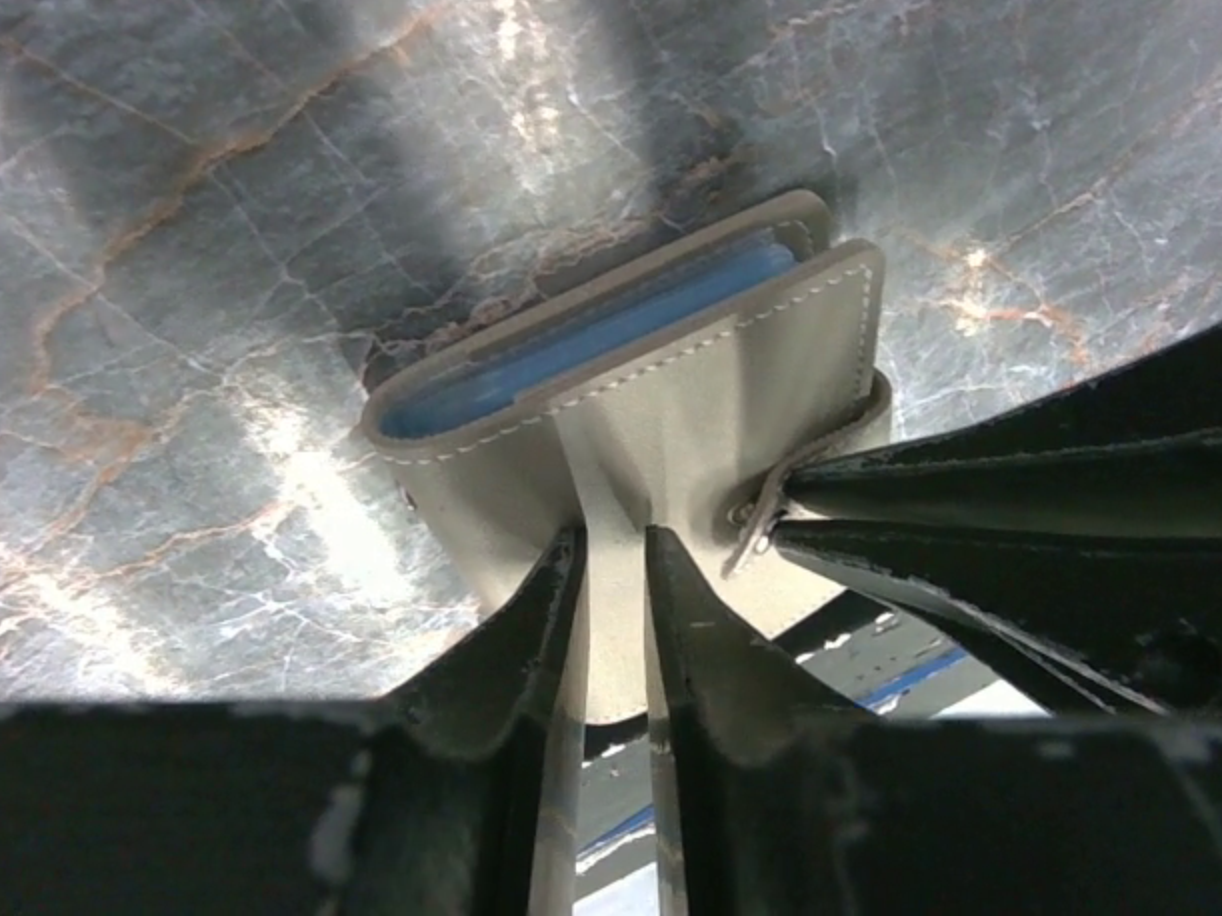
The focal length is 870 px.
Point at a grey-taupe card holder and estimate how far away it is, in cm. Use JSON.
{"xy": [611, 415], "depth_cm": 12.6}
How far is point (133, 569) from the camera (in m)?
0.13
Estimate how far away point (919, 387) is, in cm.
18.3
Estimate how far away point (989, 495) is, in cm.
12.2
